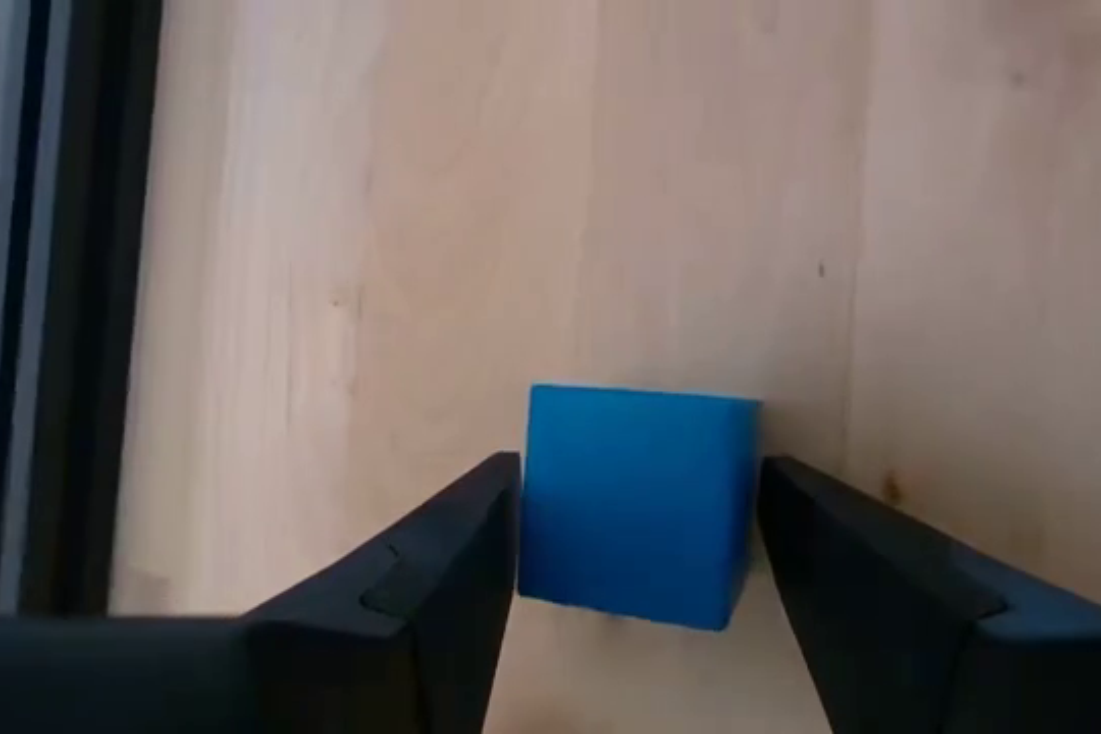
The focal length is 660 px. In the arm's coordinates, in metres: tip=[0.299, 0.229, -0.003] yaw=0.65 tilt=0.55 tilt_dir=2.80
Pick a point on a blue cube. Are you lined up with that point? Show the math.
Blue cube: pixel (641, 500)
Spot straight below the gripper: (651, 489)
Offset right in the image ~ 0.003 m
Offset up in the image ~ 0.000 m
Image right, in the arm's axes = (cos(yaw), sin(yaw)) = (cos(0.65), sin(0.65)) = (0.796, 0.605)
Image up, in the arm's axes = (-sin(yaw), cos(yaw)) = (-0.605, 0.796)
Move = offset right * image right + offset up * image up = 0.003 * (0.796, 0.605) + 0.000 * (-0.605, 0.796) = (0.002, 0.002) m
Goal = tip + move = (0.299, 0.229) + (0.002, 0.002) = (0.301, 0.231) m
Distance to move = sqrt(0.002**2 + 0.002**2) = 0.003 m
Lined up (within 0.02 m)? 0.003 < 0.02, so yes
